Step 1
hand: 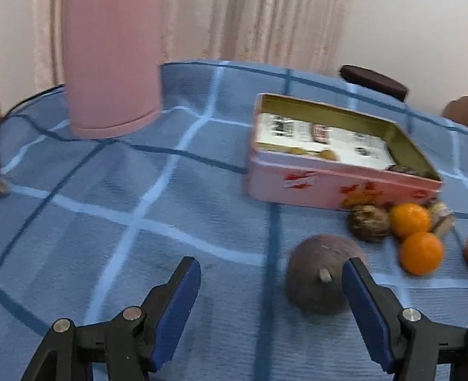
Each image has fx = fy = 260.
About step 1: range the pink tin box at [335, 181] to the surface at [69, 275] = 218 mm
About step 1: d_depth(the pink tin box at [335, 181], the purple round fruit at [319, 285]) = 81 mm
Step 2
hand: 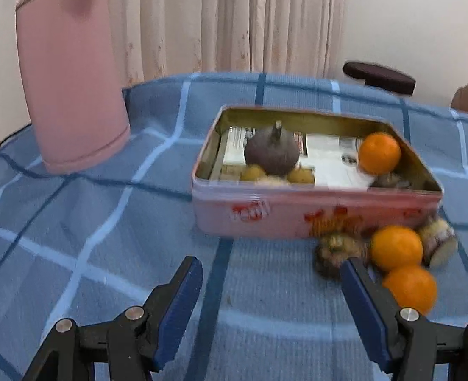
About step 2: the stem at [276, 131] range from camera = 214 mm
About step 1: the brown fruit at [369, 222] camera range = 188 mm
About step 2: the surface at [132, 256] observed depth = 179 mm
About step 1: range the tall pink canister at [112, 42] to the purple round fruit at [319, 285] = 297 mm
